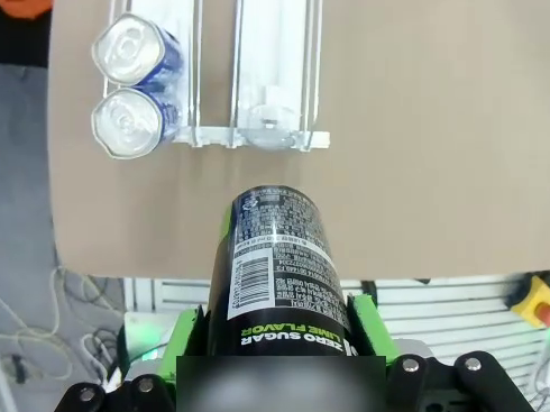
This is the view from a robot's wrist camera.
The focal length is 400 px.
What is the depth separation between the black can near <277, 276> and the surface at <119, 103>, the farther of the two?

137 millimeters

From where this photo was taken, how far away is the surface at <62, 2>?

362 millimeters

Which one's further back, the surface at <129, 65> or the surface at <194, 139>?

the surface at <194, 139>

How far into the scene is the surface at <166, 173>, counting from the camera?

424 millimeters

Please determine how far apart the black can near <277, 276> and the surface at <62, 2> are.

409 millimeters

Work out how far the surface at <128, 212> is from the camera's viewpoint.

431 millimeters

